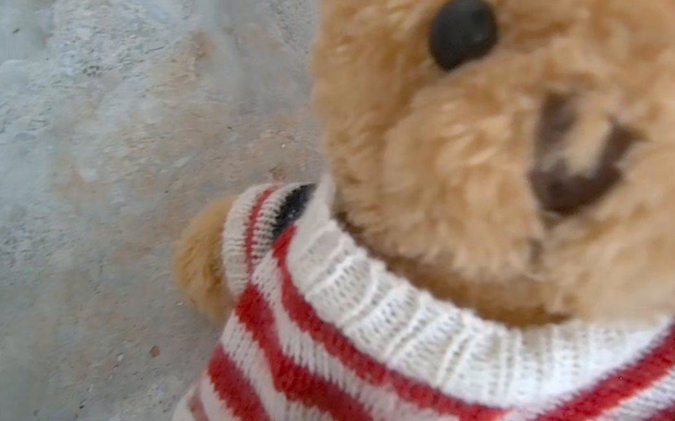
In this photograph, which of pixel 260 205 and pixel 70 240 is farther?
pixel 70 240

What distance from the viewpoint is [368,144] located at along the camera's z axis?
3.34 inches

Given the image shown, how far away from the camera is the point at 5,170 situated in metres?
0.160

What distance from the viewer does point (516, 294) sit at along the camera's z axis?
0.260ft

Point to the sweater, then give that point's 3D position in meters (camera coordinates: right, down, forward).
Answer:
(476, 416), at (0.027, 0.037, 0.082)

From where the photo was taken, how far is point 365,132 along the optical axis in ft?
0.281

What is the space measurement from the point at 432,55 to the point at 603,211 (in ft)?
0.121

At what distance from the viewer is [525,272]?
7.4 centimetres

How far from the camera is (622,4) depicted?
2.60 inches

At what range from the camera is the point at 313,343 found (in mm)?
90

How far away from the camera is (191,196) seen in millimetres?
184

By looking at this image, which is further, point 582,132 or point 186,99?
point 186,99

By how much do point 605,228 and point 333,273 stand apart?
0.047 meters

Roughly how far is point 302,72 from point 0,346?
6.32 inches

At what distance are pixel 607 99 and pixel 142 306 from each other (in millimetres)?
164

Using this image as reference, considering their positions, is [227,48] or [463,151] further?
[227,48]

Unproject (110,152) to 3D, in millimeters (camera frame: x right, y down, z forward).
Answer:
(-91, -22, 175)

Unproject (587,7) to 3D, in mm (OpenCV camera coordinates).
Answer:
(38, -29, 67)
